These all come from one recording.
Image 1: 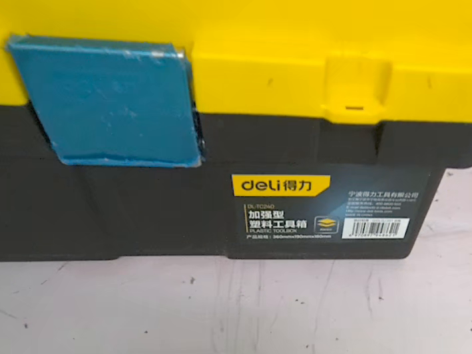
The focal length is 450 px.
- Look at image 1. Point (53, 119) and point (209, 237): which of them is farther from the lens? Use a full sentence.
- When point (53, 119) and point (209, 237) are compared by camera distance, the farther is point (209, 237).
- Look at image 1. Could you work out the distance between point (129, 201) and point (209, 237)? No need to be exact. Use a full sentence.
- Point (209, 237) lies at a distance from point (129, 201) of about 5 centimeters.
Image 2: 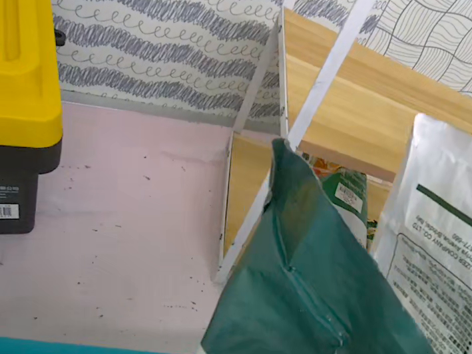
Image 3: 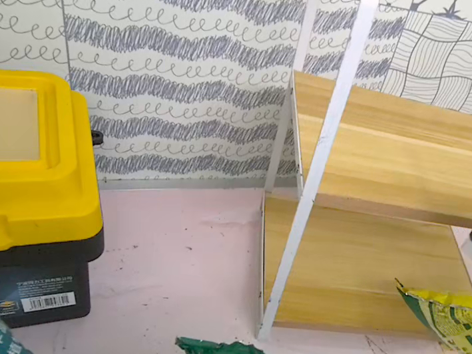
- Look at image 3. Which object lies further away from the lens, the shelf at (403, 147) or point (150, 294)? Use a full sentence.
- Between the shelf at (403, 147) and point (150, 294), the greater distance from the camera belongs to point (150, 294).
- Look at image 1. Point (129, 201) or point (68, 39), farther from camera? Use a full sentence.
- Between point (129, 201) and point (68, 39), the more distant from the lens is point (129, 201).
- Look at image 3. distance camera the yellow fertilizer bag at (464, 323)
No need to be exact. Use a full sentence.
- Along the camera's viewing axis, the yellow fertilizer bag at (464, 323) is 36 centimeters out.
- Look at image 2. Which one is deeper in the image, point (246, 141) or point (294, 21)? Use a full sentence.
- Of the pair point (294, 21) and point (246, 141), the one farther out is point (246, 141).
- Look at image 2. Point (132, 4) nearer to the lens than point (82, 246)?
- No.
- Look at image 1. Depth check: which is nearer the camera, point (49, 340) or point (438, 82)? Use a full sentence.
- Point (49, 340) and point (438, 82) differ in depth, and the closer of them is point (438, 82).
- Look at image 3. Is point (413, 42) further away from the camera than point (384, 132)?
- Yes.
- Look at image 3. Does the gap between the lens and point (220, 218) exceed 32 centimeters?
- Yes.
